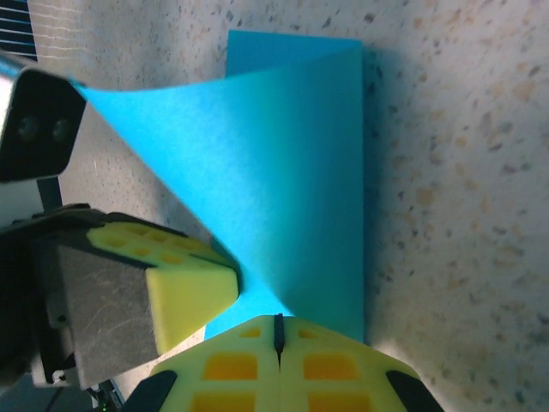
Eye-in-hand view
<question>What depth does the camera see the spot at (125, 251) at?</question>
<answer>I'd say 5.0 in.</answer>
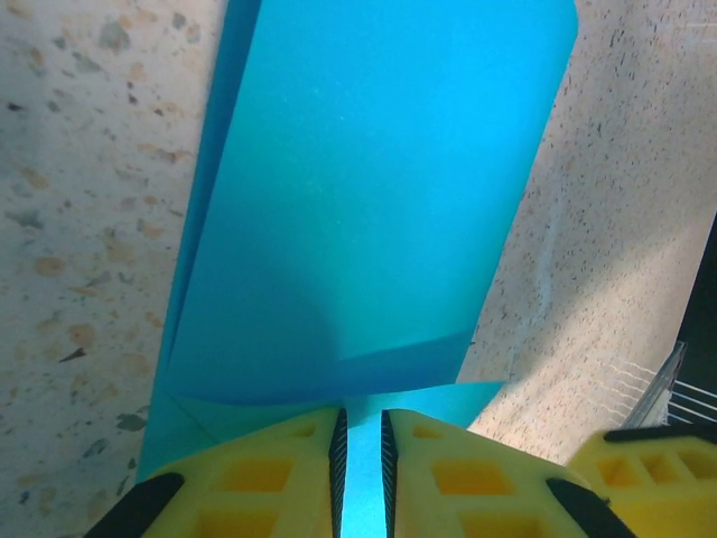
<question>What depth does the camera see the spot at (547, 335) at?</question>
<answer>I'd say 7.9 in.</answer>
